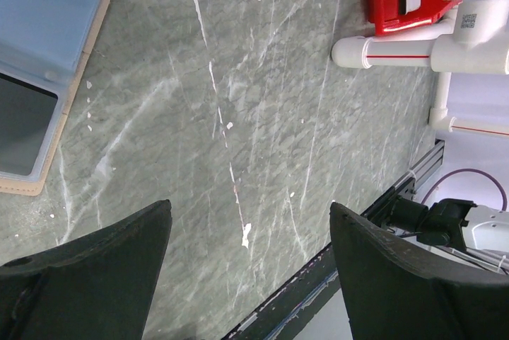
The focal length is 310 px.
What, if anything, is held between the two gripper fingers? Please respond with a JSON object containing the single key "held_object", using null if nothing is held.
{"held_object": null}

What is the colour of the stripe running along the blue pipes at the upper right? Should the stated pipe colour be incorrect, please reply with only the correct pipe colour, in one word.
White

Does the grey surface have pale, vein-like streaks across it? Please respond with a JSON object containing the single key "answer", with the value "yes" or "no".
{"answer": "yes"}

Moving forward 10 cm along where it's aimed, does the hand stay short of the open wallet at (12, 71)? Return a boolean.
false

